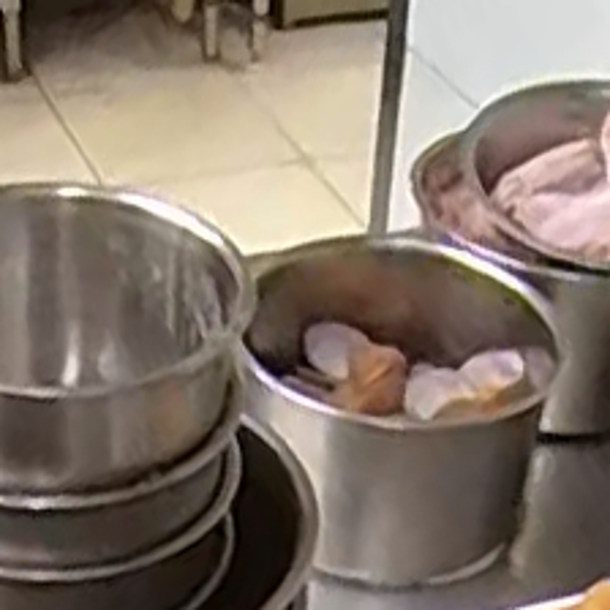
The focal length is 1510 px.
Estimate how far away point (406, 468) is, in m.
0.77
